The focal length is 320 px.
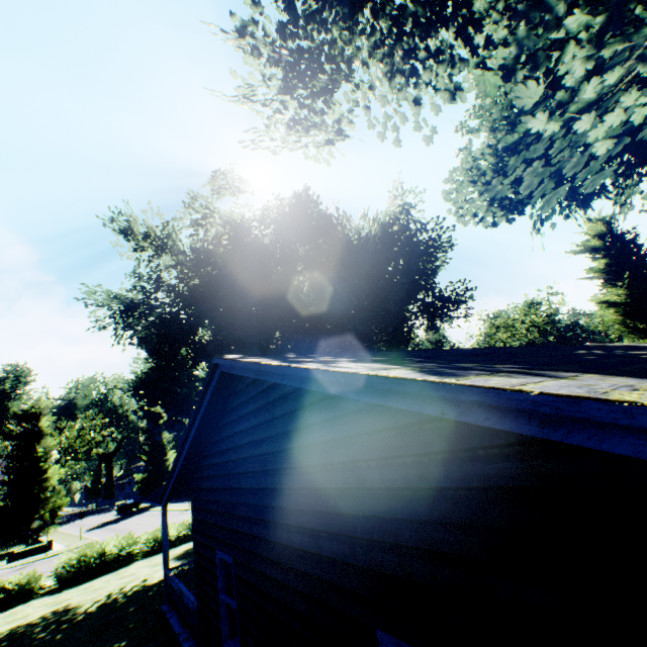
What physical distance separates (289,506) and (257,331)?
725 inches

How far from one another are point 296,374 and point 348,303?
21.0 m

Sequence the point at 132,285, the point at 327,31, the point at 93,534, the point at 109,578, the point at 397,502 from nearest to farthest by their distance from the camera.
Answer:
1. the point at 397,502
2. the point at 327,31
3. the point at 109,578
4. the point at 132,285
5. the point at 93,534

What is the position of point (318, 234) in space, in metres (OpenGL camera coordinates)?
(-0.29, 5.76, -20.81)

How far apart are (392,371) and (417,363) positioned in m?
0.94

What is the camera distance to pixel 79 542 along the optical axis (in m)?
29.3

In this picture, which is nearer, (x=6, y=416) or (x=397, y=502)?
(x=397, y=502)

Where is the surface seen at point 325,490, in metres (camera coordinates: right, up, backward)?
(0.02, -1.86, -3.59)

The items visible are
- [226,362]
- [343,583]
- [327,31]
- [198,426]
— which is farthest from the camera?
[327,31]

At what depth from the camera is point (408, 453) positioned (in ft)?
8.69

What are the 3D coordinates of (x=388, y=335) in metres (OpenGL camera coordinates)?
(5.59, -1.00, -27.72)

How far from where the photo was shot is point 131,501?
4897 cm

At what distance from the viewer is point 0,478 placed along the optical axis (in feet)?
137

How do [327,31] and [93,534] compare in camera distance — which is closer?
[327,31]

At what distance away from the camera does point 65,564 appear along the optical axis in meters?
17.1

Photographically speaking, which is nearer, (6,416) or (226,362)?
(226,362)

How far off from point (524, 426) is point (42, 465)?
49471 mm

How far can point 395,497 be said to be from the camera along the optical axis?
2.75 m

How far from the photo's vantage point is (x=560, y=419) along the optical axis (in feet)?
4.42

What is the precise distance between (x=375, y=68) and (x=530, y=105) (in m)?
4.67

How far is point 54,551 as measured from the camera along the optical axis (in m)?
27.3

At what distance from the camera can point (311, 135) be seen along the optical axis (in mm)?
10781

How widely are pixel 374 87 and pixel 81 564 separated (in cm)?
2557
